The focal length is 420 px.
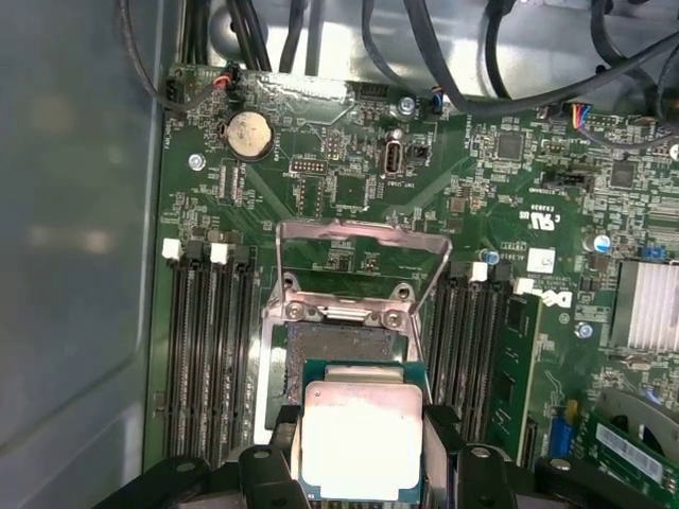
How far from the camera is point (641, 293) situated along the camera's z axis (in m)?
0.201

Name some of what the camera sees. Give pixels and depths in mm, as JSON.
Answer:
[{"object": "green memory stick", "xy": [517, 371], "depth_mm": 185}, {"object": "open socket", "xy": [337, 344], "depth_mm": 199}, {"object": "cpu", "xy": [361, 439], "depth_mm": 149}]

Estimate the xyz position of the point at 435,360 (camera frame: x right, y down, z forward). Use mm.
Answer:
(48, 49, 205)

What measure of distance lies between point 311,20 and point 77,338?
17.7 cm

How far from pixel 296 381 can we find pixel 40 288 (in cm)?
11.5

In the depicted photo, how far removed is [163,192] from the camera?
196mm

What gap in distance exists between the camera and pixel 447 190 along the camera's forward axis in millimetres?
202

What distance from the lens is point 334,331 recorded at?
199 millimetres

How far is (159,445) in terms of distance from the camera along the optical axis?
0.203m

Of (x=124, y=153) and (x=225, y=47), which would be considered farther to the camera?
(x=225, y=47)

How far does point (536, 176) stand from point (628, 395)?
0.343 feet

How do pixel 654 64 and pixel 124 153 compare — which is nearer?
pixel 124 153

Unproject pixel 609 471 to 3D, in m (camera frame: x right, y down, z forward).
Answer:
(0.114, 0.089, 0.175)

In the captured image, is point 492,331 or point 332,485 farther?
point 492,331

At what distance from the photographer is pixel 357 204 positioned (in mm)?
200

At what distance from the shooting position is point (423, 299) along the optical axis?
0.202m

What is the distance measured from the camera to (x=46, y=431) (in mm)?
130

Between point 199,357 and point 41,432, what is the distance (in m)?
0.077
